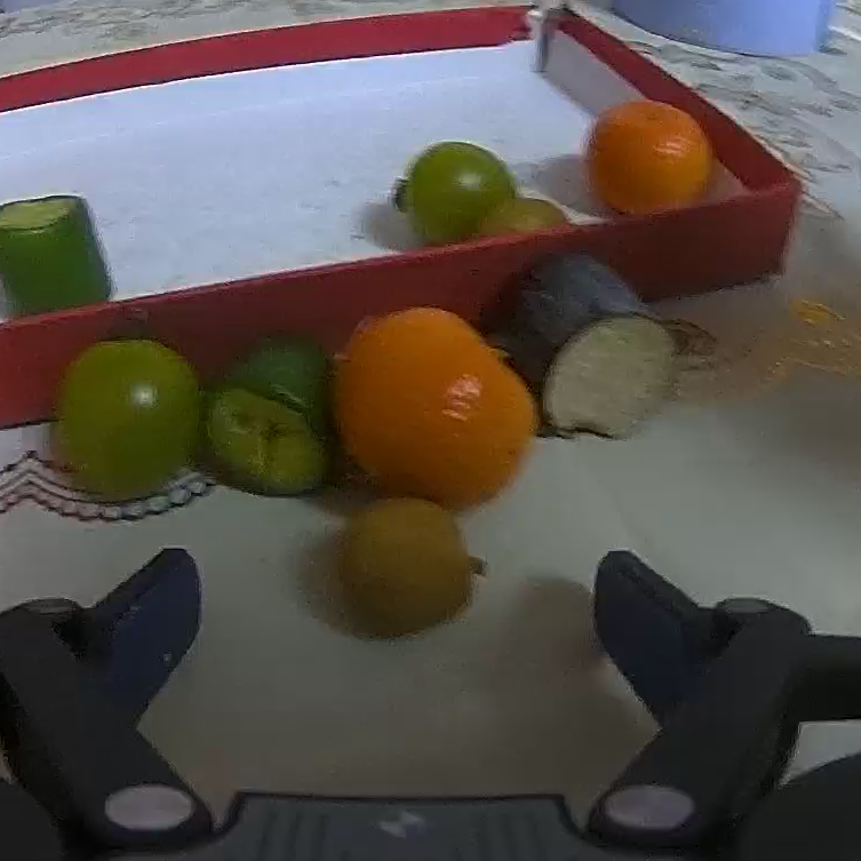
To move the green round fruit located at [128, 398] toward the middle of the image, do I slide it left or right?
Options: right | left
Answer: right
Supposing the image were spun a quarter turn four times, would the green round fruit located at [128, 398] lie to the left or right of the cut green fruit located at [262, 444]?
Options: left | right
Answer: left
